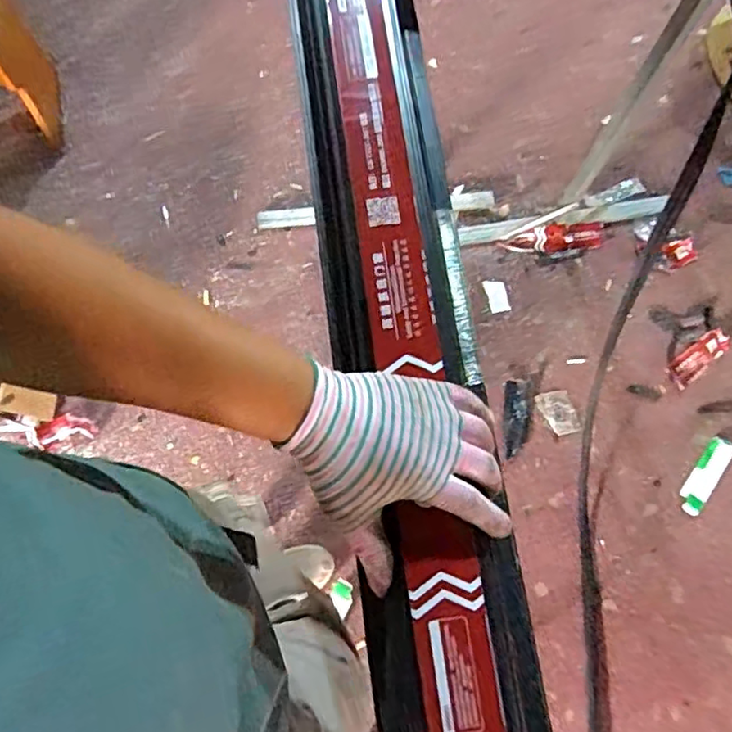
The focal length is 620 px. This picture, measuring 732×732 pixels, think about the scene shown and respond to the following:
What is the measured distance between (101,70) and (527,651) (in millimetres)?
1967

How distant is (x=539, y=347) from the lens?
152.4 cm

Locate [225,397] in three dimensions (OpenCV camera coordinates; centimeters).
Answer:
(-8.6, 1.9, 38.0)

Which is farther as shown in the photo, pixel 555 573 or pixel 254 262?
pixel 254 262

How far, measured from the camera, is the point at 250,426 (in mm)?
393

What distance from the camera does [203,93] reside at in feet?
5.80

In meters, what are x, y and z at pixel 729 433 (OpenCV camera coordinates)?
(0.852, 0.159, 1.458)

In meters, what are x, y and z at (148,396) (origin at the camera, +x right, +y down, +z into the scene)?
(-0.129, 0.018, 0.370)

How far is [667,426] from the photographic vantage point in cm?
148.2

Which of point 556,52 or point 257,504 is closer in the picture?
point 257,504

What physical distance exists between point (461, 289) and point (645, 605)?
109.9cm

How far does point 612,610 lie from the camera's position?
1357 millimetres

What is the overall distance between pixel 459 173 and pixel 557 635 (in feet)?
3.81

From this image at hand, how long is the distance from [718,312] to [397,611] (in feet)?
4.78

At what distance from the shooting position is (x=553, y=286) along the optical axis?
5.148 ft

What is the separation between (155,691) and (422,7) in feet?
6.44

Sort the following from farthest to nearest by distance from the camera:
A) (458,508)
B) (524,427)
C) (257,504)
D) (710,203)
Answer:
(710,203) → (524,427) → (257,504) → (458,508)

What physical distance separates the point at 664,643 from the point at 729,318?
0.80m

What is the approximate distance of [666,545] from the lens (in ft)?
4.51

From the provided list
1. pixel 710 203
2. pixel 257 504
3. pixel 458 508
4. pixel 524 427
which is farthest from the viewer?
pixel 710 203

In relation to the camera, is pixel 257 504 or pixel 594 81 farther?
pixel 594 81

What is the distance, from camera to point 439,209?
0.60 m

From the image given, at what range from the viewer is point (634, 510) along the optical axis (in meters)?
1.40
